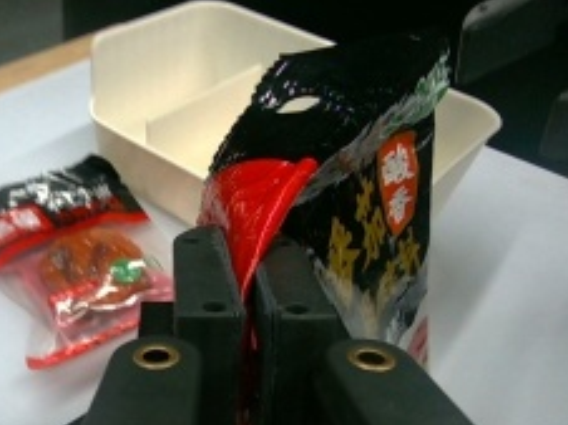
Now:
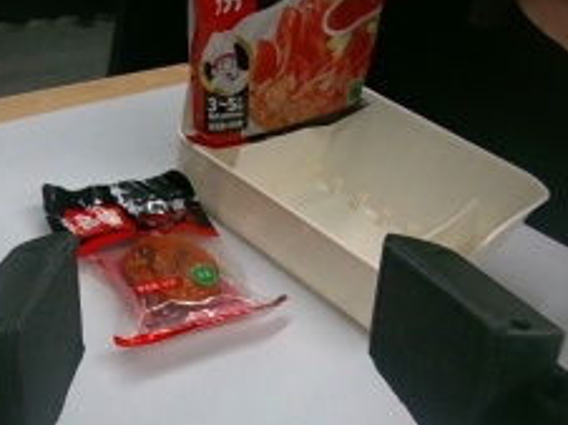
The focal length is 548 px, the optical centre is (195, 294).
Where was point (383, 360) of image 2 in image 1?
on the gripper
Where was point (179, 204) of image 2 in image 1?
[103, 191]
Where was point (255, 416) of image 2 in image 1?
hidden
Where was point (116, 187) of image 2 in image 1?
[33, 183]
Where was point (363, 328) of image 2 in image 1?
hidden
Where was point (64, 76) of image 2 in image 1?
[24, 50]
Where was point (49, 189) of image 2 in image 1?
out of view
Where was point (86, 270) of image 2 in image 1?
out of view
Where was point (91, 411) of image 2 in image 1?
out of view
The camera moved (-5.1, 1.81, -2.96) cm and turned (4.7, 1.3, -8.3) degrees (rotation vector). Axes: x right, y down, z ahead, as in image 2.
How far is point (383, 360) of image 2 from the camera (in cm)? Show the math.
In image 1: it moves with the camera, so can't triangulate
Depth ≈ 10.2 cm
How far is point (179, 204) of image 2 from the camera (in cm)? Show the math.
In image 1: (103, 191)
Lens distortion: small
Corrected for the turn = (103, 191) rotated by (-4.7, -1.3, 8.3) degrees = (104, 224)
Shift in x = 104 - 179 = -75 px
Pixels from centre = 104 - 195 = -91 px
Depth = (focal length × move right - pixels from centre × move ahead) / shift = (548 × (-5.1) - (-91) × (-2.96)) / (-75) = (-2794.8 - 269.36) / (-75) = -3064.16 / (-75) = 40.9 cm
